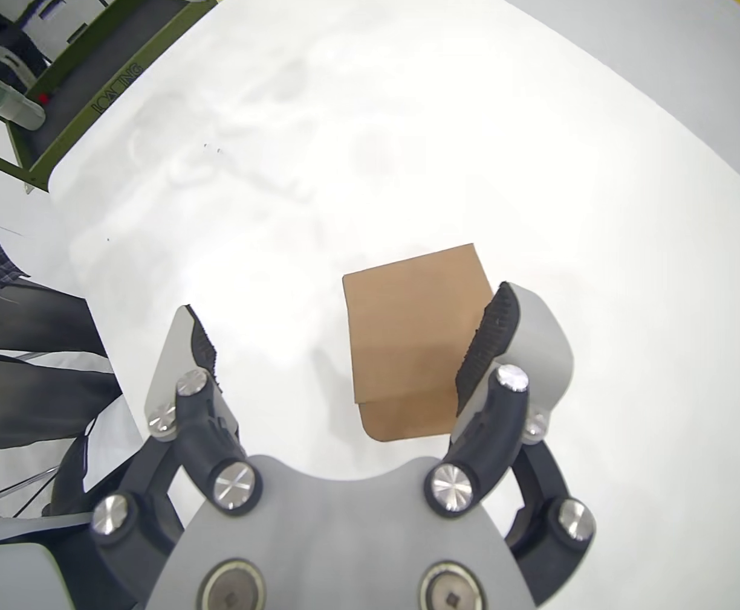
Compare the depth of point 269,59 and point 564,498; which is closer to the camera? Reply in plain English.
Looking at point 269,59 and point 564,498, the camera sits closer to point 564,498.

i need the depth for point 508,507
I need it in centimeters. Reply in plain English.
As far as I can tell, point 508,507 is 22.6 centimeters from the camera.

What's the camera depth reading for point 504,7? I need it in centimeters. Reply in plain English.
Looking through the camera, point 504,7 is about 27.9 centimeters away.

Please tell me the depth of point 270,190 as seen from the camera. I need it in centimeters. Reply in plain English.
Seen from the camera, point 270,190 lies at a depth of 30.3 centimeters.

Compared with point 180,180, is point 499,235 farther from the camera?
No

